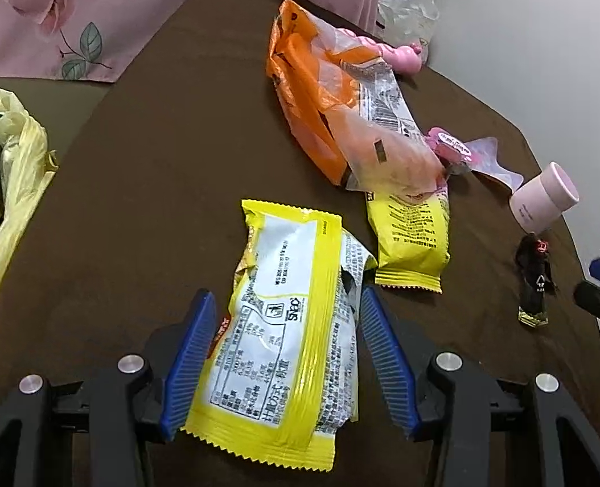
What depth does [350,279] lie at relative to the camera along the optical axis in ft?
0.511

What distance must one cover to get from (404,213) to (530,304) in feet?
0.480

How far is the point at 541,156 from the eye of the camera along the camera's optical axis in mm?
862

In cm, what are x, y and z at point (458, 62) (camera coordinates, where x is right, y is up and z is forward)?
(75.0, 82.1, 135.2)

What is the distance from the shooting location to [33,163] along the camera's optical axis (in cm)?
14.3

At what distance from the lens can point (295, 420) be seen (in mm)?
110

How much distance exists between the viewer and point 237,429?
107 millimetres

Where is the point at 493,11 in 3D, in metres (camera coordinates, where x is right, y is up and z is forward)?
(0.860, 0.978, 1.100)

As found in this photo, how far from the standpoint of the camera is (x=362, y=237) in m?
0.199

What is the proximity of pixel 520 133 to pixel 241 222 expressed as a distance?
0.536 meters

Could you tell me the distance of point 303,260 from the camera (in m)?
0.151

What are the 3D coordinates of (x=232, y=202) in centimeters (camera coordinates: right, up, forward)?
(-3.4, 2.1, 17.4)

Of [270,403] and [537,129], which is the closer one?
[270,403]

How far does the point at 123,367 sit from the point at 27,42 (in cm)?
60.1

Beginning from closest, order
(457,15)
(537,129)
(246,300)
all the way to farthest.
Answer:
1. (246,300)
2. (537,129)
3. (457,15)

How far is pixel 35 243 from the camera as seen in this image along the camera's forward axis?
11.9cm

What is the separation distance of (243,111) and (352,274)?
12.8cm

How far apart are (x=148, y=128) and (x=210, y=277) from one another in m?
0.094

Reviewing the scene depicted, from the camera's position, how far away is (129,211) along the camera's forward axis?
0.147 m

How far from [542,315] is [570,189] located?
0.132 m

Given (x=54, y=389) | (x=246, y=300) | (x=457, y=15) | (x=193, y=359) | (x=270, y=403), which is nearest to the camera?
(x=54, y=389)

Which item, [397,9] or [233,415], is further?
[397,9]

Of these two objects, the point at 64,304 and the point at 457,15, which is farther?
the point at 457,15
